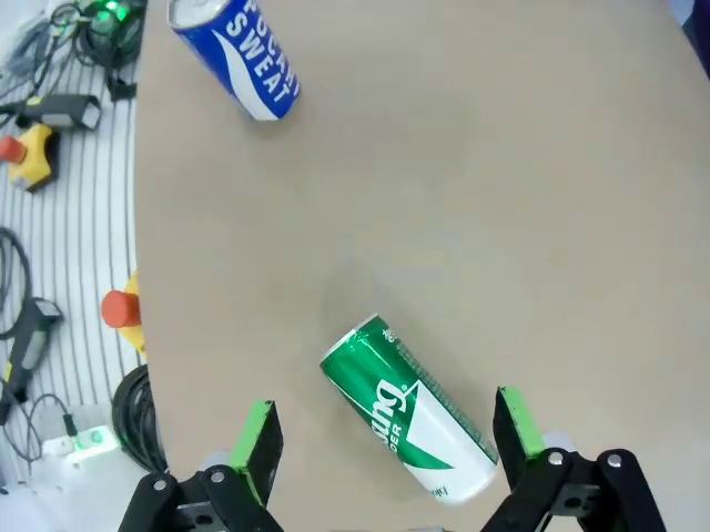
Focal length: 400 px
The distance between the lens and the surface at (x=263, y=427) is 0.113m.
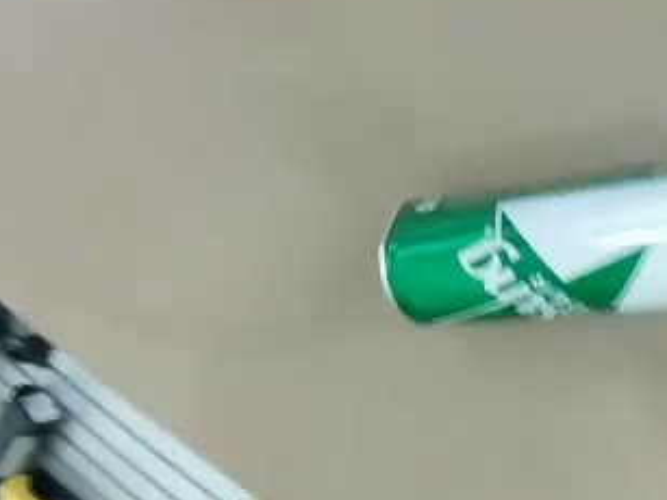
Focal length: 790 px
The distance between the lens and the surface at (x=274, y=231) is 0.357m.
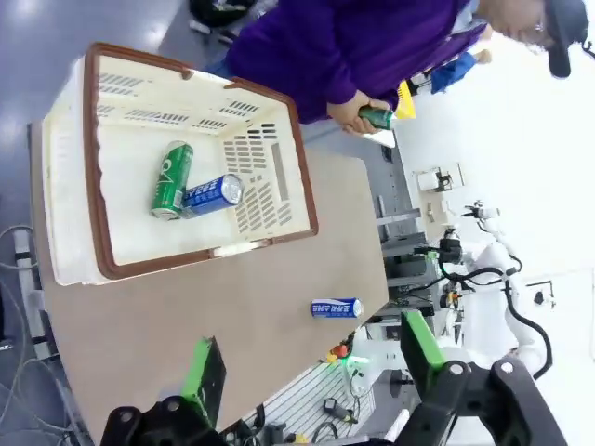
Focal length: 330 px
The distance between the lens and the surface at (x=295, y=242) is 0.861m.
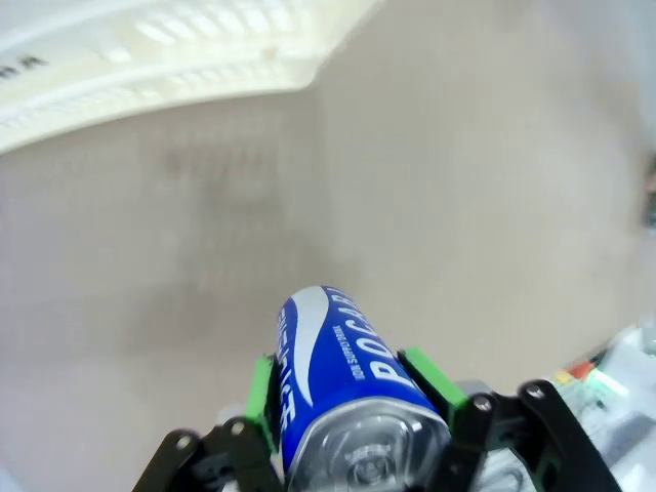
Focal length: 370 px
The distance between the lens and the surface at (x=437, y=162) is 0.309m.
